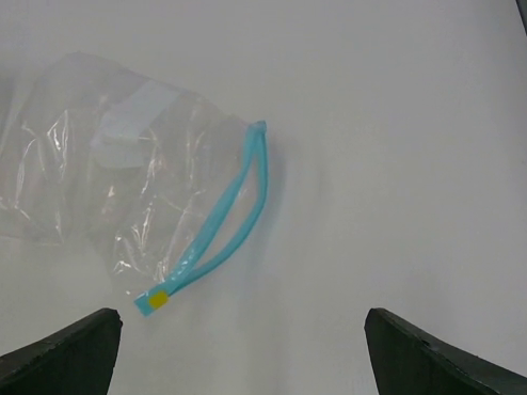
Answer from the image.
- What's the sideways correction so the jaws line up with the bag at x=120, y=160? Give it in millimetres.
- Left by 146 mm
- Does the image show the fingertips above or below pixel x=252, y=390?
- Above
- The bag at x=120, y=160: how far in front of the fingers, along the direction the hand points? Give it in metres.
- Roughly 0.315 m
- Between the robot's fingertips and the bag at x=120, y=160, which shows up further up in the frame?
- The bag at x=120, y=160
